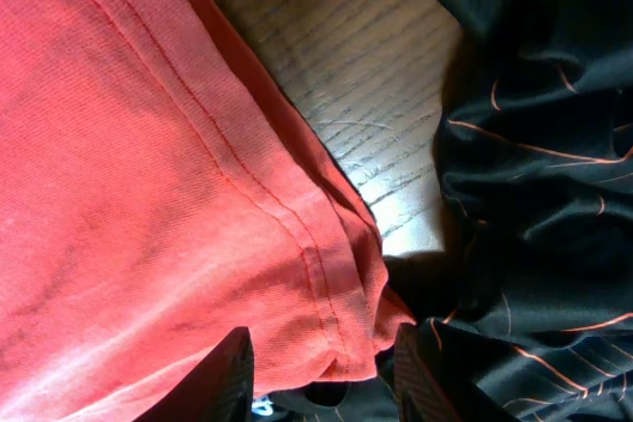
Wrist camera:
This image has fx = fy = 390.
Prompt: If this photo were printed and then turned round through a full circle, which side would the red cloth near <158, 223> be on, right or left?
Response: left

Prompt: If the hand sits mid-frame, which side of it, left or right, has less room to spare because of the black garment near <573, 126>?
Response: right

